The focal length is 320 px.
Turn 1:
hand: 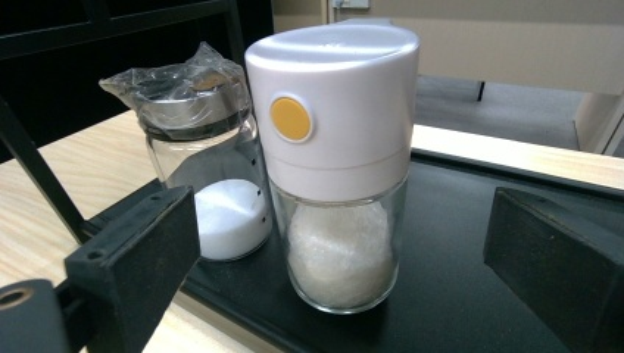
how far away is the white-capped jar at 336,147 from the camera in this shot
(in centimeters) Roughly 10.0 centimeters from the viewpoint.
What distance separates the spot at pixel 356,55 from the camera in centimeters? 9.5 centimeters from the camera.
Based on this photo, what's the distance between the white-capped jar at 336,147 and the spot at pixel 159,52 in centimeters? approx 100.3 centimeters
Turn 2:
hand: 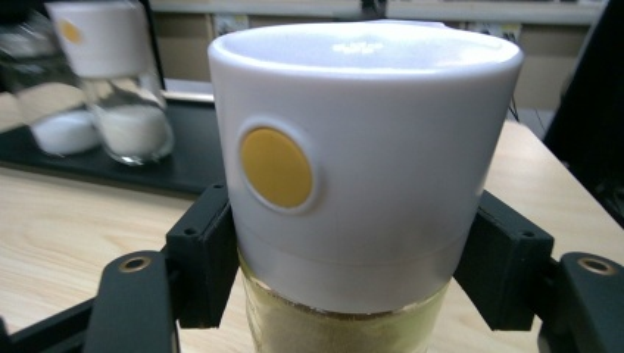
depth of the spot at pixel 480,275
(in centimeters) It's about 7.5 centimeters away.
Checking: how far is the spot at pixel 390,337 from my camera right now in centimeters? Close to 6.2 centimeters.
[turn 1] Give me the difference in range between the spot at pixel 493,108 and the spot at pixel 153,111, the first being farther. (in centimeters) Roughly 177.1 centimeters.
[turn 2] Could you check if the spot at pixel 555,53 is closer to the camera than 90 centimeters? no
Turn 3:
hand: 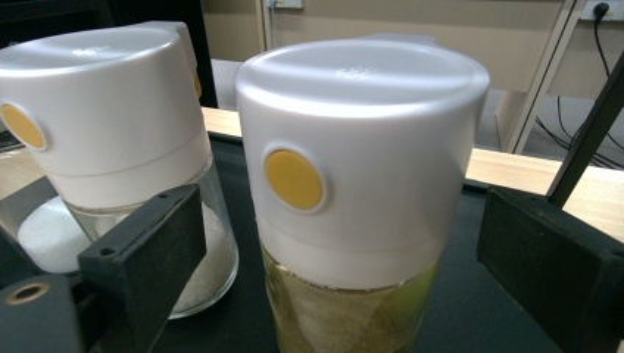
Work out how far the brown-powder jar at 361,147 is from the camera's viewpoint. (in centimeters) Roughly 5.9 centimeters from the viewpoint.
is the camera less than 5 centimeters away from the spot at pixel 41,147 no
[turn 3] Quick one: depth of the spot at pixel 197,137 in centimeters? About 12.4 centimeters.
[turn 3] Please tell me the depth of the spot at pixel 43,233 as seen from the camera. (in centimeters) About 16.7 centimeters from the camera.
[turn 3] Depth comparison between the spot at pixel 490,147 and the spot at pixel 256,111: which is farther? The spot at pixel 490,147 is farther.
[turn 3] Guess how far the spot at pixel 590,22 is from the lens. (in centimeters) 109.2 centimeters, roughly.
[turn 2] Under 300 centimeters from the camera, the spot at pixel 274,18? yes
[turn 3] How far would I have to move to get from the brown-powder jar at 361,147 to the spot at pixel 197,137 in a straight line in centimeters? Approximately 8.4 centimeters.
